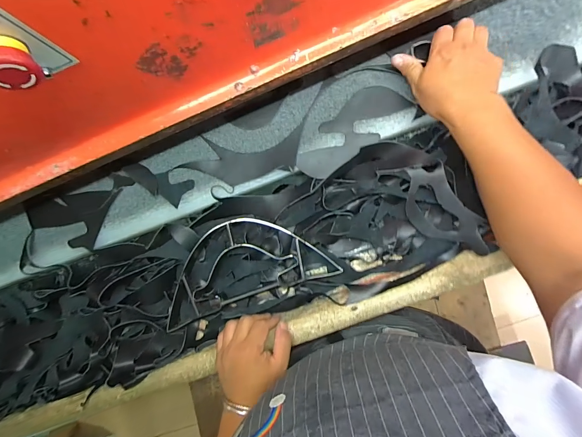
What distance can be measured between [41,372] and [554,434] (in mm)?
596

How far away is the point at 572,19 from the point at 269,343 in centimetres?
59.1

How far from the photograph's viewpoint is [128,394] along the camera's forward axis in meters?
0.42

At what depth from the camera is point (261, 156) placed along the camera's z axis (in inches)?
17.77

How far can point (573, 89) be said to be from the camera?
39.9 centimetres

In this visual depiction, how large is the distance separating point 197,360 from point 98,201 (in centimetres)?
28.2

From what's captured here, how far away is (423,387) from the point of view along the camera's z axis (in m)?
0.23

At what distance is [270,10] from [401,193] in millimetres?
269

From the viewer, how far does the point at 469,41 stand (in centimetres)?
35.9

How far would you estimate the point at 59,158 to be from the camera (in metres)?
0.40

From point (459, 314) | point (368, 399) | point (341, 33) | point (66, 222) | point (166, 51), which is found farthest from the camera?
point (459, 314)

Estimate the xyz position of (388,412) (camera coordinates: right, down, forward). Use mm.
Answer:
(71, 140, 220)

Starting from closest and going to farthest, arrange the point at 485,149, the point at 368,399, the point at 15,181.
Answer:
the point at 368,399 → the point at 485,149 → the point at 15,181

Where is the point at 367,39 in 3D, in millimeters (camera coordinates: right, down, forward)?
(94, -219, 372)

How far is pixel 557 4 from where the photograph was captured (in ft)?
1.33

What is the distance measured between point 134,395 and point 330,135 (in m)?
0.46

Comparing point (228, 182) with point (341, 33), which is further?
point (228, 182)

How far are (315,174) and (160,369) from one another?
0.36m

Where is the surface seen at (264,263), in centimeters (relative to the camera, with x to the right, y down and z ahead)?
(-4.0, 6.8, 45.9)

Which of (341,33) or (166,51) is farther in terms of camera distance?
(341,33)

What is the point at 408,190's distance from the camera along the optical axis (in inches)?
16.28

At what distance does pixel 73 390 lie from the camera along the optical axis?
0.46 m

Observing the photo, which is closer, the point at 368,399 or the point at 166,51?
the point at 368,399
